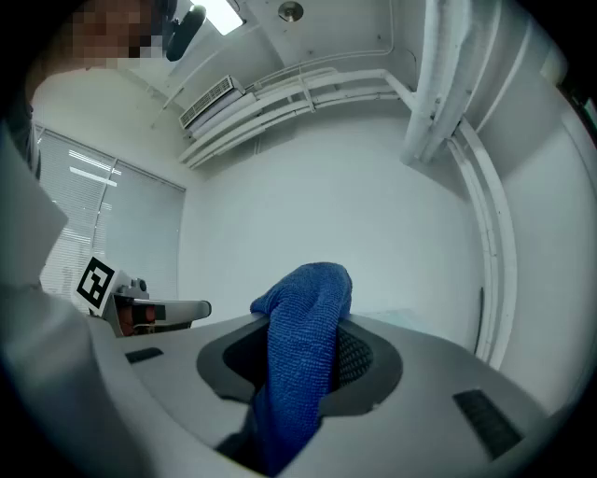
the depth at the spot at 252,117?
~1.248 meters
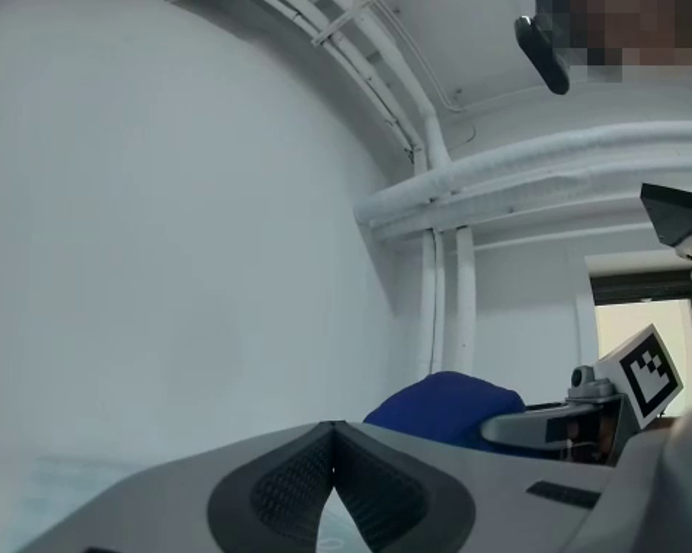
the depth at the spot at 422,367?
~0.962 meters
